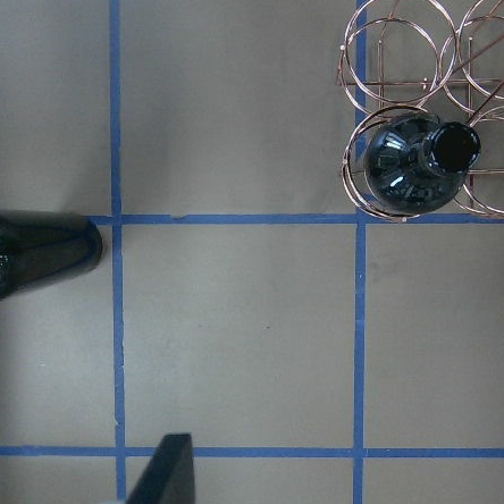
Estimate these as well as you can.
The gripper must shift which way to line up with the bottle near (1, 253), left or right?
Left
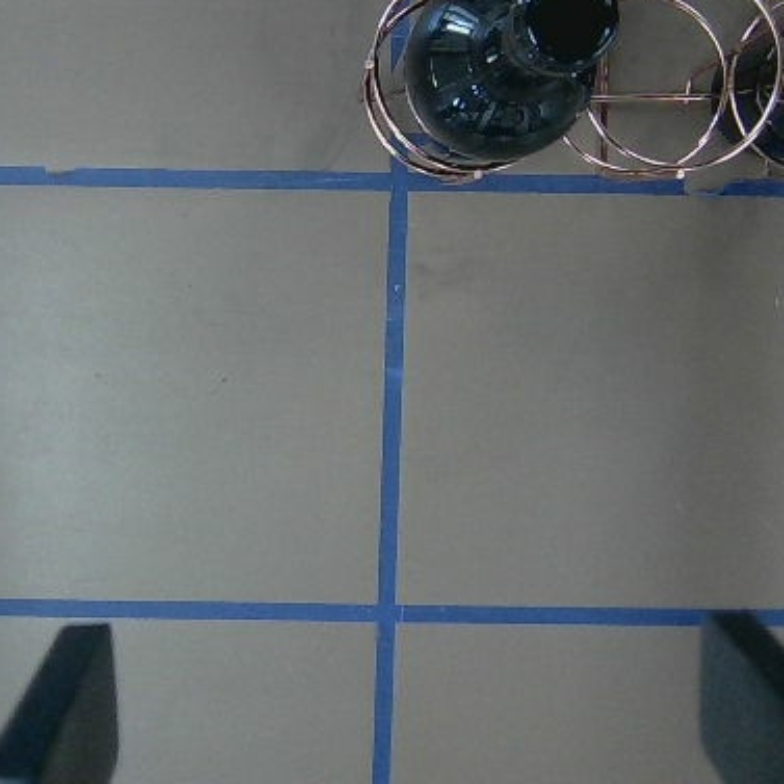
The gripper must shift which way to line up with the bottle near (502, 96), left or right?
Right
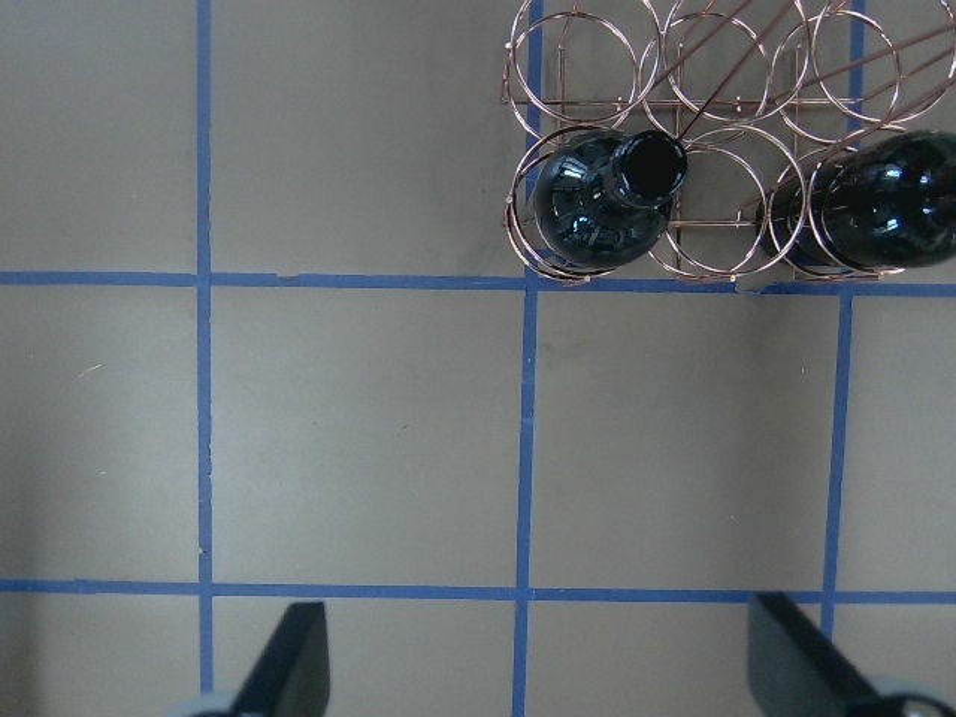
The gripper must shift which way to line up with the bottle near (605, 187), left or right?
Right
